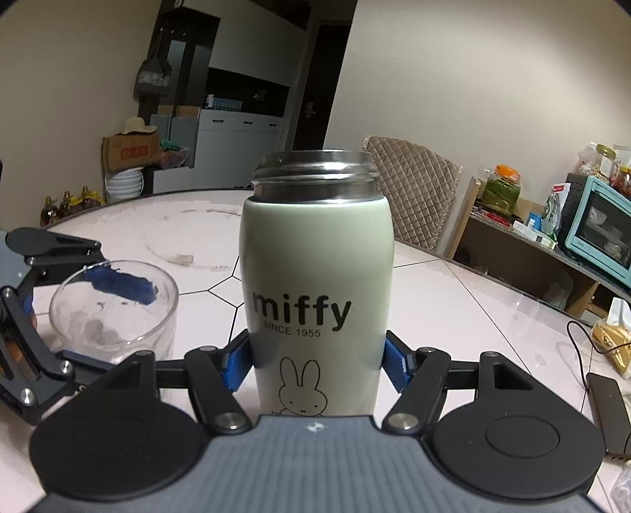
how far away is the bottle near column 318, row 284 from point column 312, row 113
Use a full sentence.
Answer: The distance from point column 312, row 113 to the bottle near column 318, row 284 is 127.9 in.
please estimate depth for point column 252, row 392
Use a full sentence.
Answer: As far as I can tell, point column 252, row 392 is 8.3 in from the camera.
